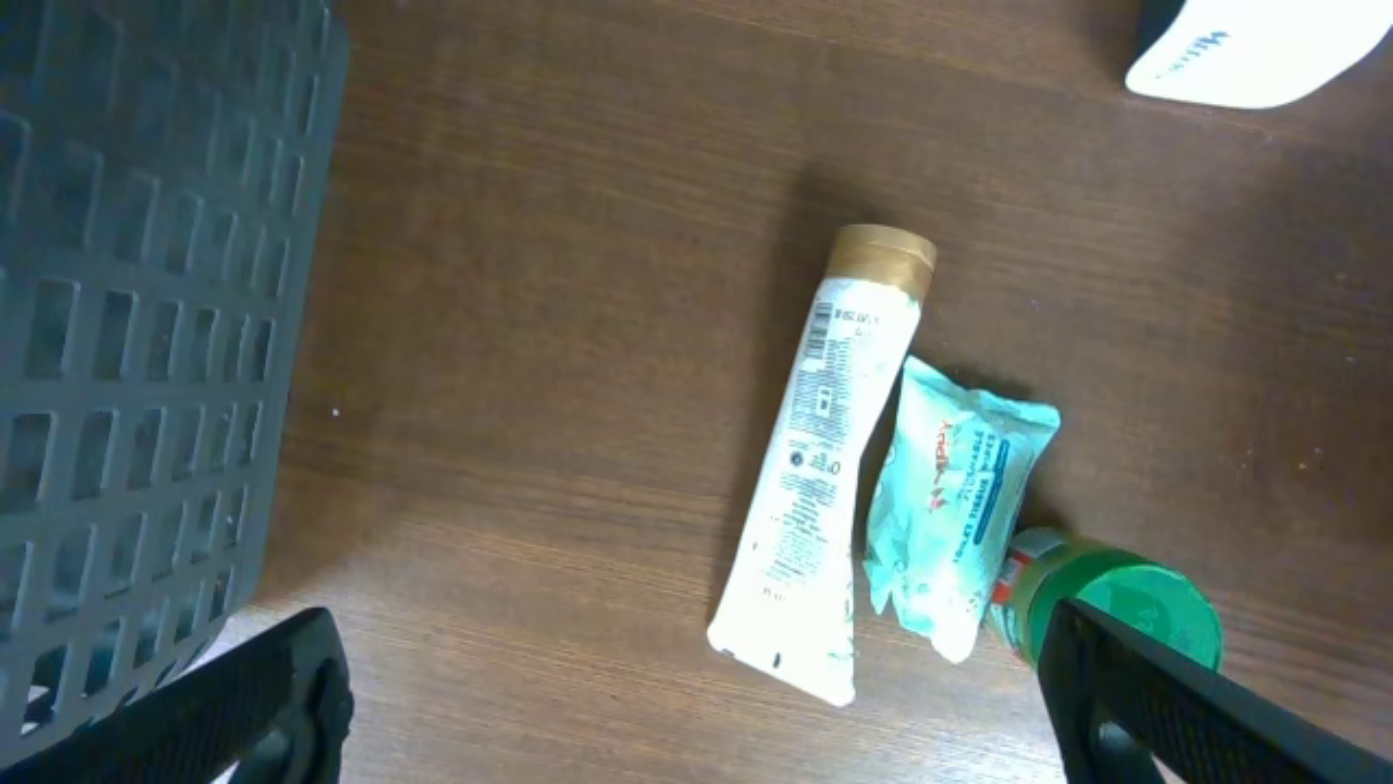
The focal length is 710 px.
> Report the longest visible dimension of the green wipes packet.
About 11.6 cm
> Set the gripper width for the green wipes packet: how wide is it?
About 6.3 cm
